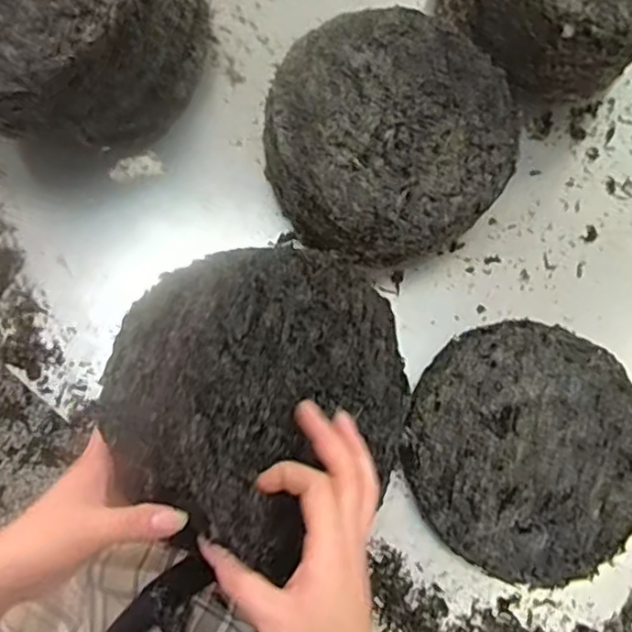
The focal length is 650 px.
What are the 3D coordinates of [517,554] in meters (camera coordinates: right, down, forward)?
(0.155, 0.183, 0.499)

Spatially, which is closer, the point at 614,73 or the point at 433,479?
the point at 433,479

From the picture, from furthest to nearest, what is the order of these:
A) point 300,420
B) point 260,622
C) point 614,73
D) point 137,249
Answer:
point 614,73 → point 137,249 → point 300,420 → point 260,622

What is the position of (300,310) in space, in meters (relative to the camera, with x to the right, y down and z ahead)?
(-0.010, -0.003, 0.419)

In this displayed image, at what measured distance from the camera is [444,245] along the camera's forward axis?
58.8cm

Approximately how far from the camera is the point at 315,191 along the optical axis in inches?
19.69

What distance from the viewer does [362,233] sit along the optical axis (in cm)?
50.6

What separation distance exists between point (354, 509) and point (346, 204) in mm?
234

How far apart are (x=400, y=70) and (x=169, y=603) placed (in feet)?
1.50

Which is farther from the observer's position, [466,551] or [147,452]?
[466,551]

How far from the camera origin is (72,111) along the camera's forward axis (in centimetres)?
50.7

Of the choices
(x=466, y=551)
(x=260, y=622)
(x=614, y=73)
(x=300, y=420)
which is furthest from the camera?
(x=614, y=73)

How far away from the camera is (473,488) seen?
508 millimetres

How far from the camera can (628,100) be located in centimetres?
63.3

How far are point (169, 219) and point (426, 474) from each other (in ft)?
1.03

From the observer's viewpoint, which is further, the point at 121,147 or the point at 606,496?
the point at 121,147

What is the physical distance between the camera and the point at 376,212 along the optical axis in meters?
0.51

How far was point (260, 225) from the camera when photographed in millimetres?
588

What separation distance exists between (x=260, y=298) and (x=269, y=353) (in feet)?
0.11

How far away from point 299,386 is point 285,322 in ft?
0.14

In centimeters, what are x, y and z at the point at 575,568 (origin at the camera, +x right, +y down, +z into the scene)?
(19.9, 19.4, 49.9)

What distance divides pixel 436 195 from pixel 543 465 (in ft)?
0.75

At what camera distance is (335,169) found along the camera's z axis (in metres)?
0.51
